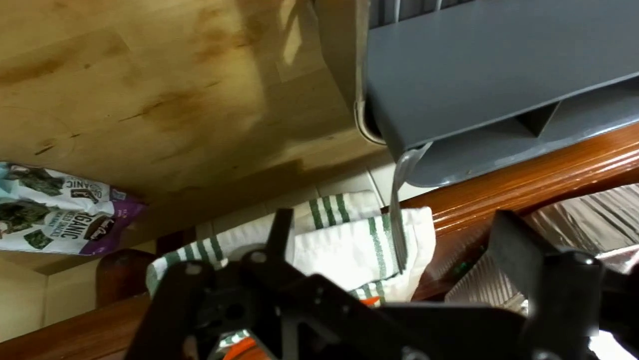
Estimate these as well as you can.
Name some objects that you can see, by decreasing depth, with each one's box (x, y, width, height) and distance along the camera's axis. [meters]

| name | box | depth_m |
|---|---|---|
| seaweed snack bag | [0, 162, 145, 93] | 0.313 |
| green striped white towel | [147, 192, 288, 111] | 0.291 |
| gray plastic dish rack | [315, 0, 324, 186] | 0.199 |

